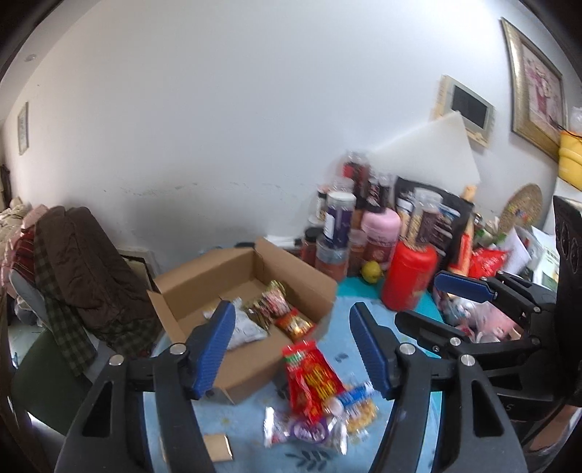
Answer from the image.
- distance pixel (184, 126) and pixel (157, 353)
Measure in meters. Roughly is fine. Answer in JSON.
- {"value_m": 0.62}
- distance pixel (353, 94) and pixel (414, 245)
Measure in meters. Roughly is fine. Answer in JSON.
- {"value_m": 0.41}
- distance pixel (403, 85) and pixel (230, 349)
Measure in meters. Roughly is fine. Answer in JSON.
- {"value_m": 0.76}
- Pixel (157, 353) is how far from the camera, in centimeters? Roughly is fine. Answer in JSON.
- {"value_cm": 34}
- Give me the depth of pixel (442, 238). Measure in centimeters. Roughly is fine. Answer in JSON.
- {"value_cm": 44}
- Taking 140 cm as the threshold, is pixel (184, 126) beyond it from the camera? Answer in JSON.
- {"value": false}
